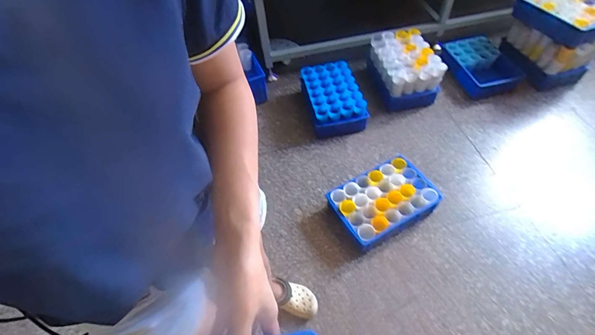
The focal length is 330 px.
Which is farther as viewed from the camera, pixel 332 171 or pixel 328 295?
pixel 332 171

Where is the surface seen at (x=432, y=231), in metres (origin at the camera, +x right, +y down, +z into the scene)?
(0.527, 0.251, 1.287)

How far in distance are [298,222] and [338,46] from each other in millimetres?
1070

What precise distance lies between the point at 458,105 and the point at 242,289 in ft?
5.343

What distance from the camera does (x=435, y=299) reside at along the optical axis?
1.140 metres

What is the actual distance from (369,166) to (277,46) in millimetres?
940

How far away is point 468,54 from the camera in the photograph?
5.710 feet

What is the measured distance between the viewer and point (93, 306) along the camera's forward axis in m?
0.346

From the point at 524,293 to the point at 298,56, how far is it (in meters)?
1.557

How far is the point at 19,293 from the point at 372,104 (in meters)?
1.582

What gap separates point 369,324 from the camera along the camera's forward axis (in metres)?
1.121

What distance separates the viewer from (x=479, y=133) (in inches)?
59.04

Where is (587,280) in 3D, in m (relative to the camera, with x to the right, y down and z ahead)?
(0.974, 0.380, 1.104)

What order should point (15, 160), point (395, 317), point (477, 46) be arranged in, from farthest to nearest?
point (477, 46) → point (395, 317) → point (15, 160)

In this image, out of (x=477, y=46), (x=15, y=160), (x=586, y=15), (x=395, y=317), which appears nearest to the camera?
(x=15, y=160)

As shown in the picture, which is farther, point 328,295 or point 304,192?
point 304,192

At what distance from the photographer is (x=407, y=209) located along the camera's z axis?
125.0 centimetres

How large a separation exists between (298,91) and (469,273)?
1198 mm

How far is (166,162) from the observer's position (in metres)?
0.258

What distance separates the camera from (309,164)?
1526 millimetres

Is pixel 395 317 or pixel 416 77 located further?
pixel 416 77

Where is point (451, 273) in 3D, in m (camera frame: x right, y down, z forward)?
(0.555, 0.380, 1.183)

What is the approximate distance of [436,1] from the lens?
175.4 centimetres
